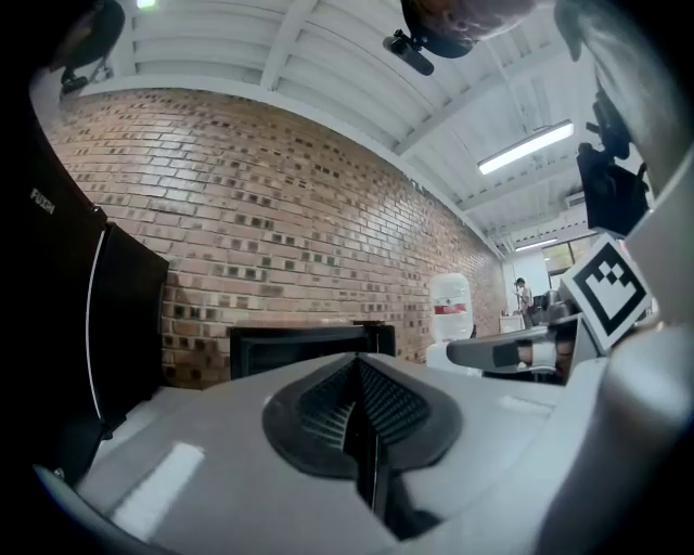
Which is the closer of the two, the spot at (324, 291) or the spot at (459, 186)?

the spot at (324, 291)

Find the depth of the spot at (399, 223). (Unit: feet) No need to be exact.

4 feet

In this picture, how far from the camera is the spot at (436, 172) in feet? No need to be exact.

6 feet

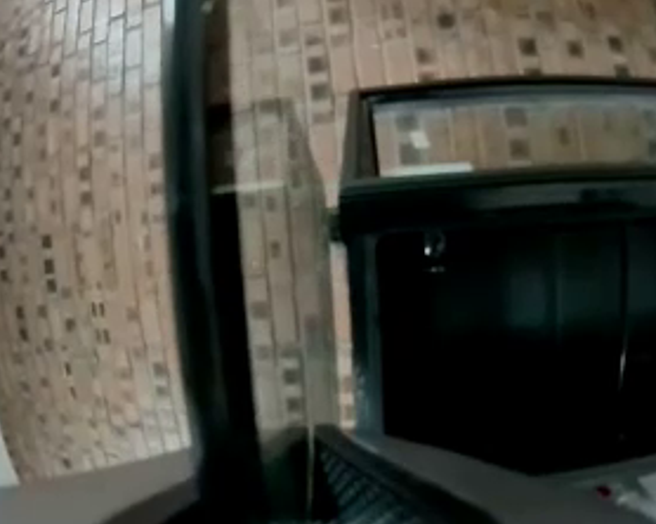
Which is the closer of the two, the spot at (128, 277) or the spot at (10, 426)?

the spot at (128, 277)

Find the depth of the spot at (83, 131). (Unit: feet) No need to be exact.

3 feet

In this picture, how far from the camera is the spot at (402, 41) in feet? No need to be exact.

2 feet

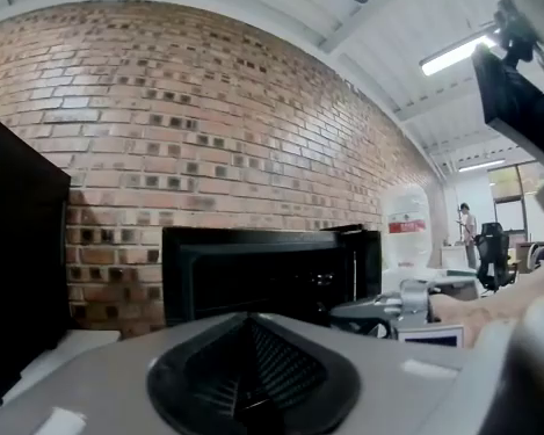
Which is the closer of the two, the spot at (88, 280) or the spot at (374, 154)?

the spot at (88, 280)

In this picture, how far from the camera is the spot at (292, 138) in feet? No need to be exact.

3 feet

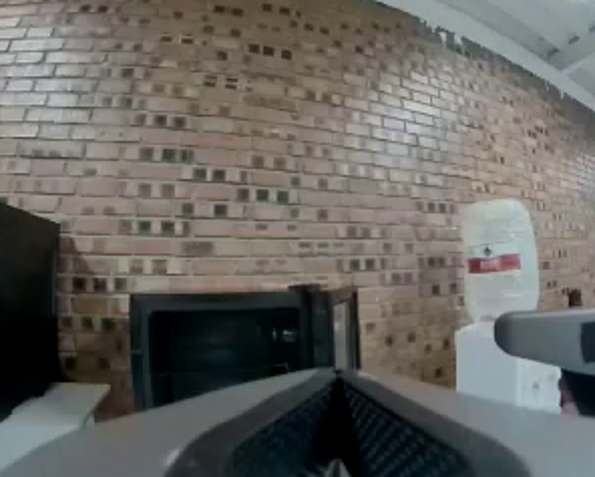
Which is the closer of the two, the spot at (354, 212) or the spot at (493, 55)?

the spot at (354, 212)

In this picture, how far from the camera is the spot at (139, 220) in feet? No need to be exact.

3 feet

